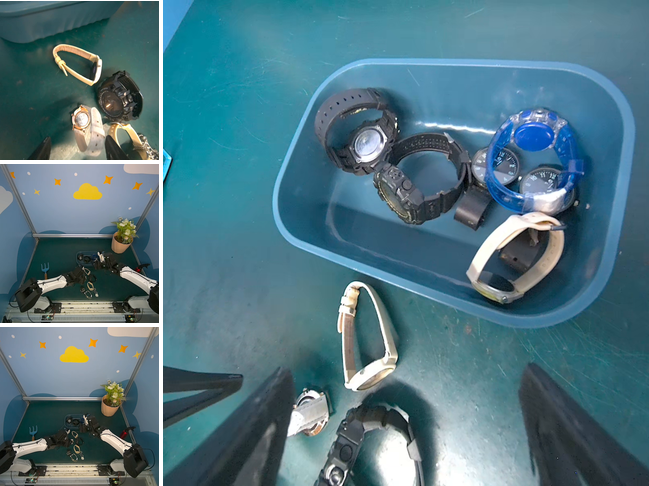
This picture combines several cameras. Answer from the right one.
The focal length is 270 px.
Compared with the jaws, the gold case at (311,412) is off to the left.
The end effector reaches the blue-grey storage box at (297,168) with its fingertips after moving 0.092 meters to the left, 0.029 meters up and 0.180 meters forward.
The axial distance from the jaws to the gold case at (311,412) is 0.066 meters.
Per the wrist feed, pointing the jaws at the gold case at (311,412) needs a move down.
